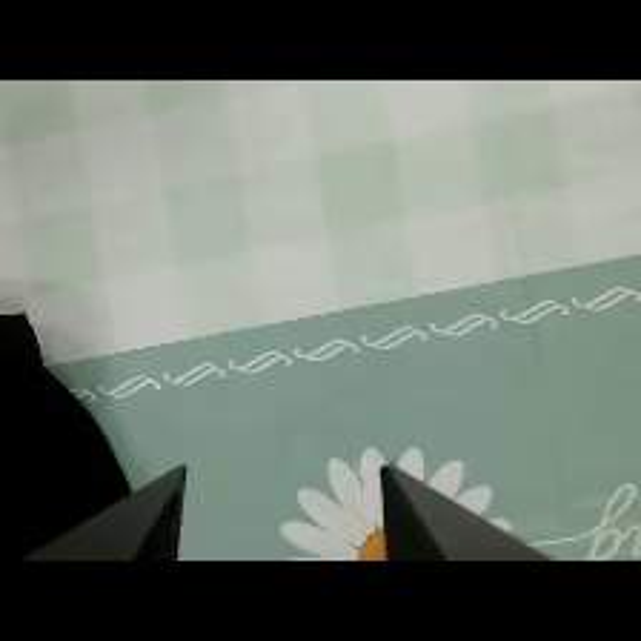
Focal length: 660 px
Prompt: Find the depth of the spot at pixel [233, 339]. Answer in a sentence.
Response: In camera coordinates, the spot at pixel [233, 339] has a depth of 350mm.

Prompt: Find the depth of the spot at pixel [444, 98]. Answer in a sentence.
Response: In camera coordinates, the spot at pixel [444, 98] has a depth of 335mm.

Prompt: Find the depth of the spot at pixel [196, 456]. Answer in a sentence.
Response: In camera coordinates, the spot at pixel [196, 456] has a depth of 355mm.

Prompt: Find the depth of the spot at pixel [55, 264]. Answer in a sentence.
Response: In camera coordinates, the spot at pixel [55, 264] has a depth of 356mm.

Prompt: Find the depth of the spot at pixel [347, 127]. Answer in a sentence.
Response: In camera coordinates, the spot at pixel [347, 127] has a depth of 339mm.

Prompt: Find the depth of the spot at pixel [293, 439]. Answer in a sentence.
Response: In camera coordinates, the spot at pixel [293, 439] has a depth of 351mm.

